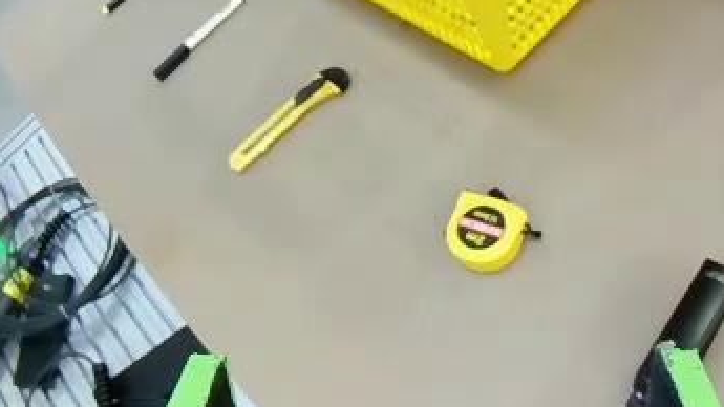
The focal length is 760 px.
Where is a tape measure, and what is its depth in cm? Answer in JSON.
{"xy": [490, 229], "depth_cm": 59.3}
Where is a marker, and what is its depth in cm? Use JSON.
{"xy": [196, 38], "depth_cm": 84.3}
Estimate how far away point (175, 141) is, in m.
0.77
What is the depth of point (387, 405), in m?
0.55
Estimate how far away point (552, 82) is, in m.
0.69
